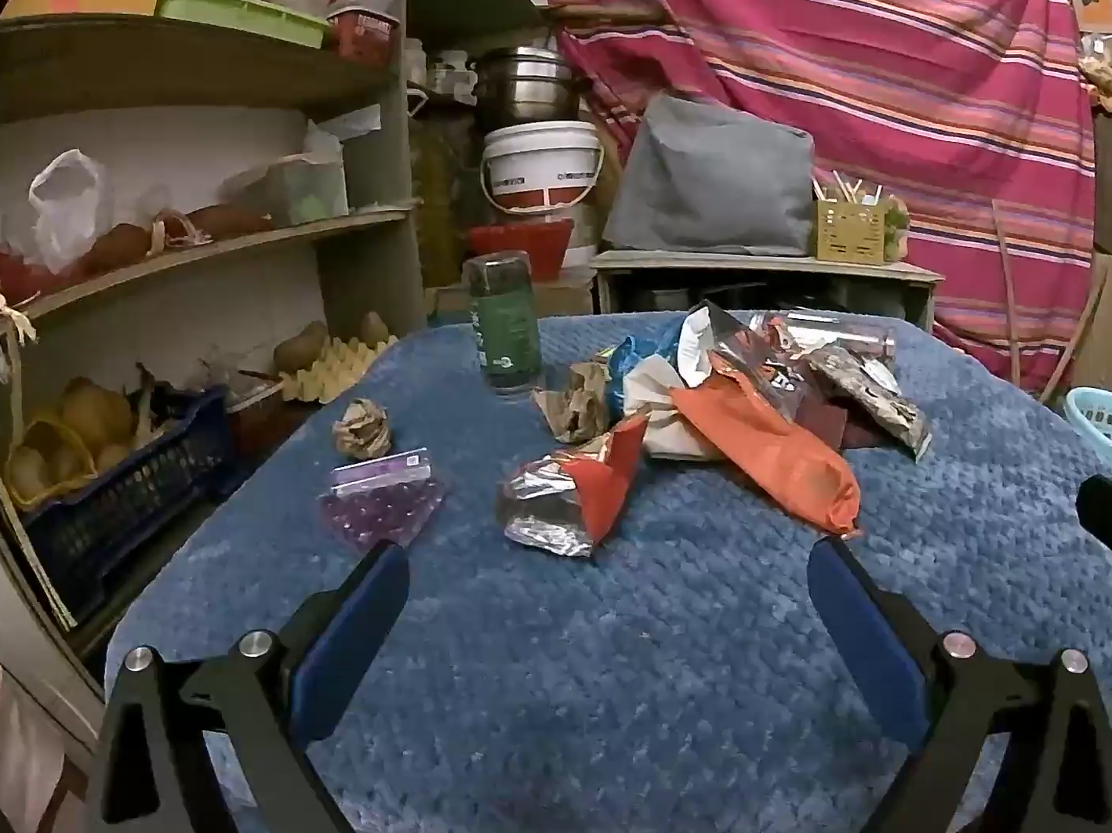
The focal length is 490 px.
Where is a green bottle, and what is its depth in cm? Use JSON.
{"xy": [505, 325], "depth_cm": 39.2}
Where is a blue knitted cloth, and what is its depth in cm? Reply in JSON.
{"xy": [605, 654], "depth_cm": 17.5}
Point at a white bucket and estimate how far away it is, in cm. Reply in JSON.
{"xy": [539, 168], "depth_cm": 102.5}
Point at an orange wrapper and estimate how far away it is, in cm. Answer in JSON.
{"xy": [770, 450], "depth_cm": 26.8}
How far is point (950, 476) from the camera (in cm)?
25.2
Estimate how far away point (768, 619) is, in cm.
18.3
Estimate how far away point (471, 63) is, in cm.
97.2
